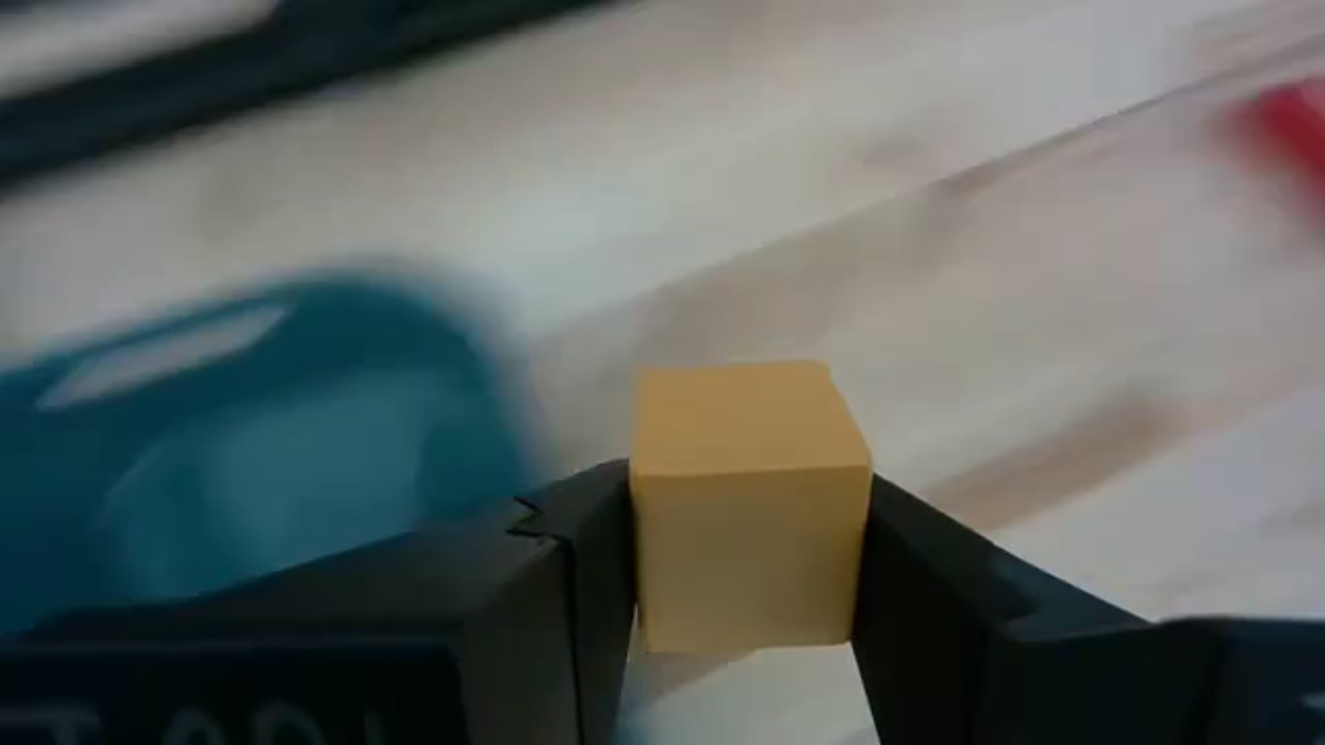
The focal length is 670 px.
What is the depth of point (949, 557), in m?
0.071
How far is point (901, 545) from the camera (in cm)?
7.6
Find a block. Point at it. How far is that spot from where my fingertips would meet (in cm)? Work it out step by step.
Where the fingertips would meet: at (731, 496), depth ≈ 11.0 cm
Block: at (752, 472), depth ≈ 8.0 cm
Forward = object depth − fingertip depth = 8.0 − 11.0 = -3.0 cm
Right of the fingertips ≈ 0.0 cm
Down from the fingertips ≈ -0.8 cm
Straight-line distance = √(forward² + right² + down²) = √((-3.0)² + 0.0² + (-0.8)²) = 3.1 cm
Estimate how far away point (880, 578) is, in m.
0.081
